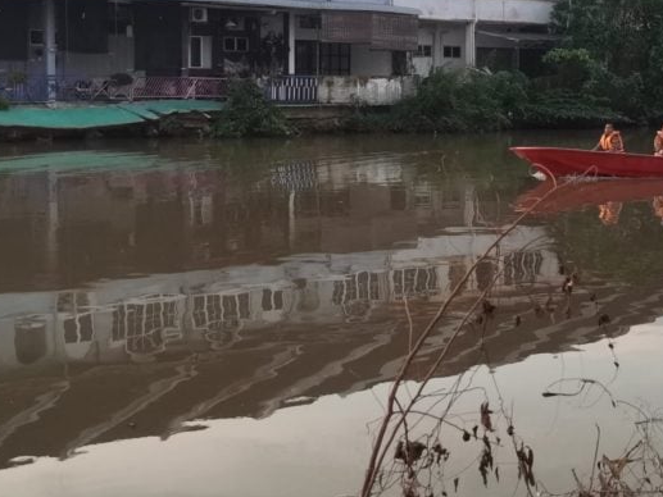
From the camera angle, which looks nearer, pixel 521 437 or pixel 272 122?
pixel 521 437

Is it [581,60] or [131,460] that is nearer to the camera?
[131,460]

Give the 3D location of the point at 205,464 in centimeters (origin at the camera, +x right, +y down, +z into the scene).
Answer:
(-71, 123, 671)

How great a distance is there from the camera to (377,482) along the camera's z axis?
6.21 metres

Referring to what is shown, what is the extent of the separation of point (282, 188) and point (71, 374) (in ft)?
37.4

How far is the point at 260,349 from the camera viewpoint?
9.09 meters

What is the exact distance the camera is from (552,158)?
19269 mm

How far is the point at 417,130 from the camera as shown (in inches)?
1283

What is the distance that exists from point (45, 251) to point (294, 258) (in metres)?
2.85

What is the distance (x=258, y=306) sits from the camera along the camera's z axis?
10625 mm

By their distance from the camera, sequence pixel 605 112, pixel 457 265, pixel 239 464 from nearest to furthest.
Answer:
pixel 239 464 < pixel 457 265 < pixel 605 112

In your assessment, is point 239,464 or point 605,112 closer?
point 239,464

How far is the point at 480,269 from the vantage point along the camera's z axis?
12.5 metres

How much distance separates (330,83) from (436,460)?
26.1 meters

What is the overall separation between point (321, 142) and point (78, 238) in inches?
606

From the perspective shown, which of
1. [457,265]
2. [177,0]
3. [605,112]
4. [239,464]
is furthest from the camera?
[605,112]

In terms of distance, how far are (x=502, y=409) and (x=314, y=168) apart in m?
16.1

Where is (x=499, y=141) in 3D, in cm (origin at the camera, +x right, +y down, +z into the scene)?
(450, -286, 3067)

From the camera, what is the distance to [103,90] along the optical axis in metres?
28.5

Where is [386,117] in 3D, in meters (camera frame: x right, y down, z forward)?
(1.55, -3.71, 32.43)

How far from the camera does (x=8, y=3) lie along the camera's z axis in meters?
28.0

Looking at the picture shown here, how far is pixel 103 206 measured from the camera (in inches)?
666

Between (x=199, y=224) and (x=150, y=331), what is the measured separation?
5.95 meters
